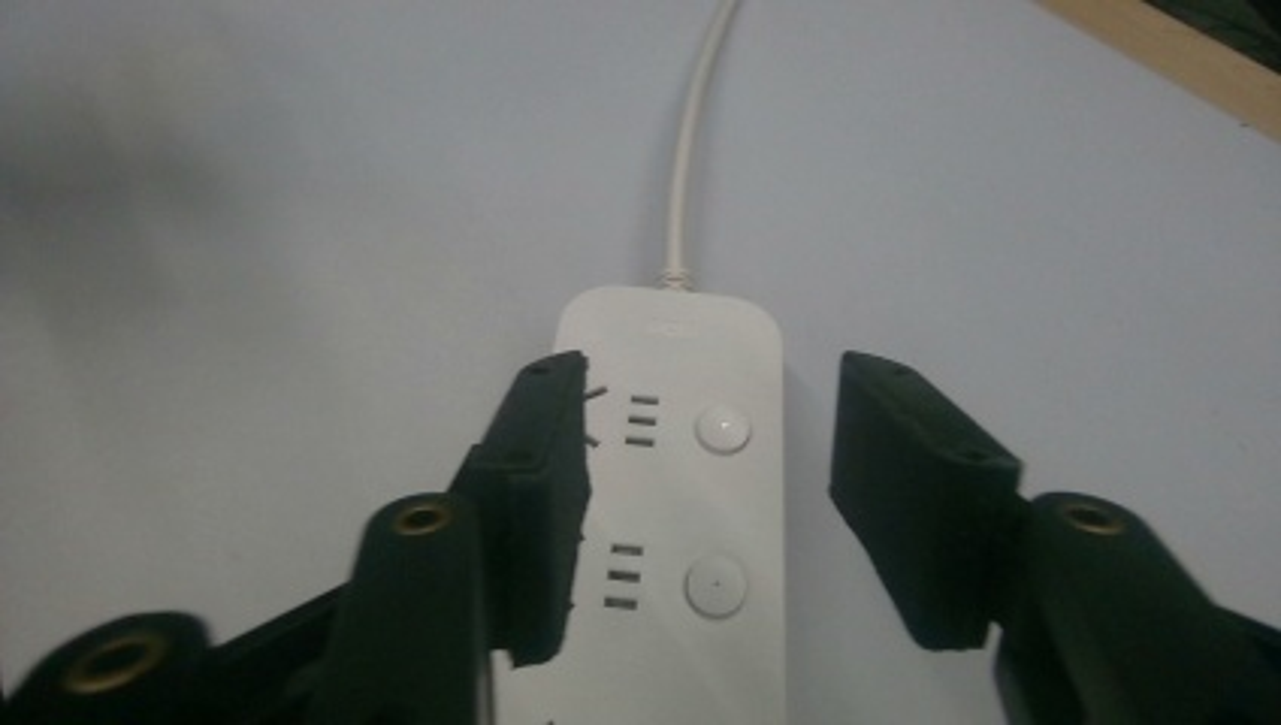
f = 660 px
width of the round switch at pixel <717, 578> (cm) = 1.4
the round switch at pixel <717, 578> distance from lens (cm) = 15.7
